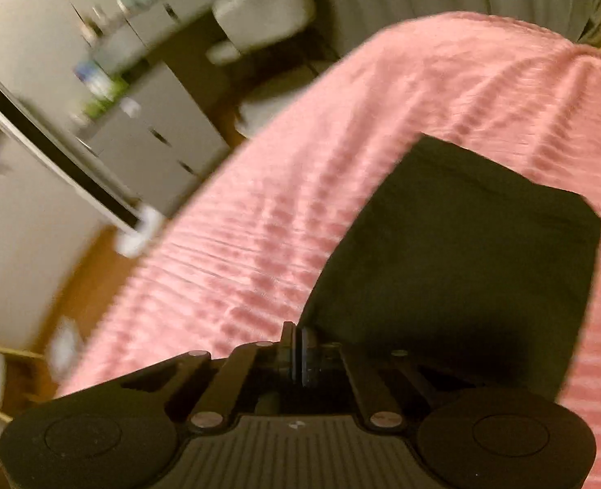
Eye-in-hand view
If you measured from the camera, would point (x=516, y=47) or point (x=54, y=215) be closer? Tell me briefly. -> That's point (x=516, y=47).
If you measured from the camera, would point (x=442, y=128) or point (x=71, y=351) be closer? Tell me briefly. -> That's point (x=442, y=128).
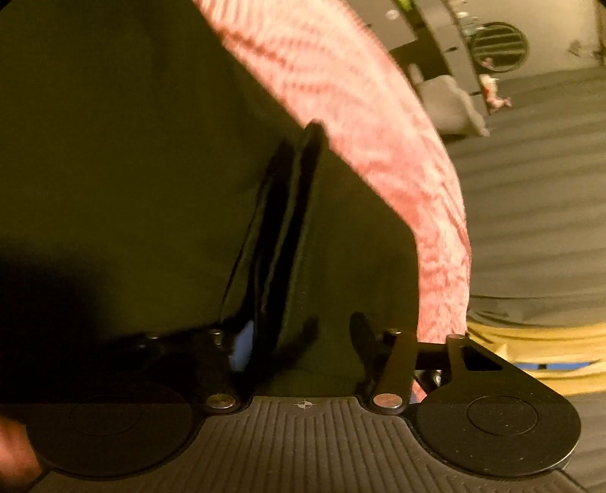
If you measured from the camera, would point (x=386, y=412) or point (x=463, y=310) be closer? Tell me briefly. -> That's point (x=386, y=412).
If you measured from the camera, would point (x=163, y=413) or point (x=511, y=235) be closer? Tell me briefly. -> That's point (x=163, y=413).
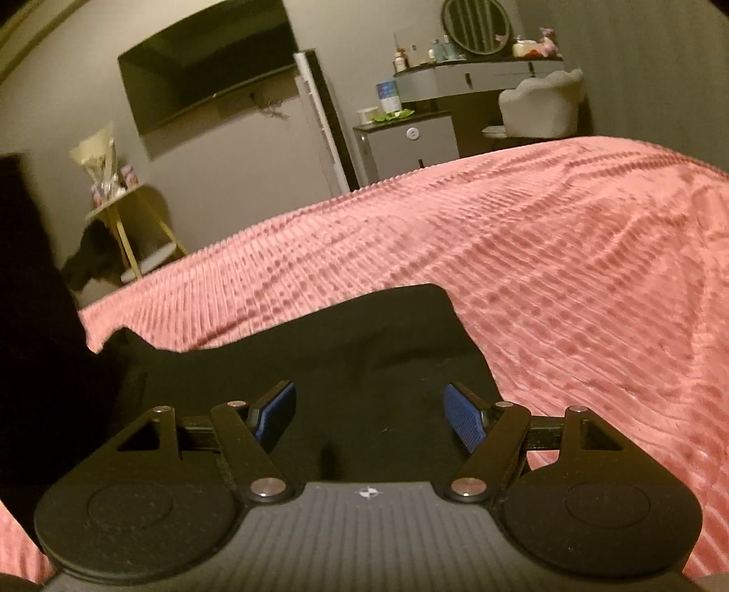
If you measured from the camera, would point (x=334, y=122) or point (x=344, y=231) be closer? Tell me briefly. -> That's point (x=344, y=231).
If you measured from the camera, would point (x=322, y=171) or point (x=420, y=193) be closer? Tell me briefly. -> That's point (x=420, y=193).
